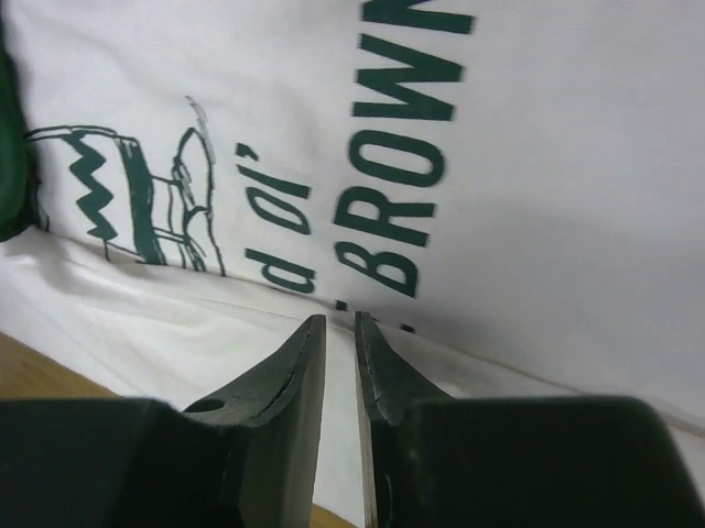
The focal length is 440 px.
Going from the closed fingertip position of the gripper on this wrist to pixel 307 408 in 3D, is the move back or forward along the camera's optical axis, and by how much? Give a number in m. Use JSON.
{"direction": "back", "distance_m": 0.049}

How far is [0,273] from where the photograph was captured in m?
0.232

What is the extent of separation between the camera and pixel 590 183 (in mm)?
104

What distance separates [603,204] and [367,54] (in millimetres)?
71

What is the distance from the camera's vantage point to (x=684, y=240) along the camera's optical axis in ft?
0.327

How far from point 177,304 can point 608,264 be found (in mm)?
170

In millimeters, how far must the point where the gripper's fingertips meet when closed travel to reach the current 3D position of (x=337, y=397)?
41

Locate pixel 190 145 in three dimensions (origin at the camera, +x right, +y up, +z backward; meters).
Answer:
(-0.060, 0.044, -0.157)

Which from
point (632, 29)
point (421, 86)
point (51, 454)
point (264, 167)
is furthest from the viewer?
point (264, 167)

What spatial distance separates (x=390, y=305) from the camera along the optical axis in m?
0.145

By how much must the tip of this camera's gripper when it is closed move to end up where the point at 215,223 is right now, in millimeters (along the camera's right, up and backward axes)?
(-48, 36, -17)

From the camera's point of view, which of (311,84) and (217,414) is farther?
(311,84)

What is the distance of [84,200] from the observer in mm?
198

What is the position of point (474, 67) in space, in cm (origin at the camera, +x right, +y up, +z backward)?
(2.9, 4.9, -10.5)

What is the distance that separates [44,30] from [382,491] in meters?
0.200

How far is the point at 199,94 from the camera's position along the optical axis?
5.67 inches

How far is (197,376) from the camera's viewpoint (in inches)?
8.28

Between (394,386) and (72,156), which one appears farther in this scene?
(72,156)

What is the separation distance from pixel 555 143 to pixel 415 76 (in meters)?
0.039

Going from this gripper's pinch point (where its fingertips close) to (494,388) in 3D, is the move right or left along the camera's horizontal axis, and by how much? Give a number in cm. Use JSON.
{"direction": "right", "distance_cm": 5.0}

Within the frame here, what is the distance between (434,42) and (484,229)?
1.96 inches

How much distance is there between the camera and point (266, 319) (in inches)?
6.91

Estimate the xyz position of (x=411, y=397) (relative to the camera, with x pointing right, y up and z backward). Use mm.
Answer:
(10, -23, -77)

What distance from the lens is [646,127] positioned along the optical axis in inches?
3.72

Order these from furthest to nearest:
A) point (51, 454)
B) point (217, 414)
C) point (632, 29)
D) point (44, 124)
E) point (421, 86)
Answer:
point (44, 124), point (421, 86), point (632, 29), point (217, 414), point (51, 454)

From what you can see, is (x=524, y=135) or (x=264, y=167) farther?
(x=264, y=167)

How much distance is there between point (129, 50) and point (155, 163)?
4.0 centimetres
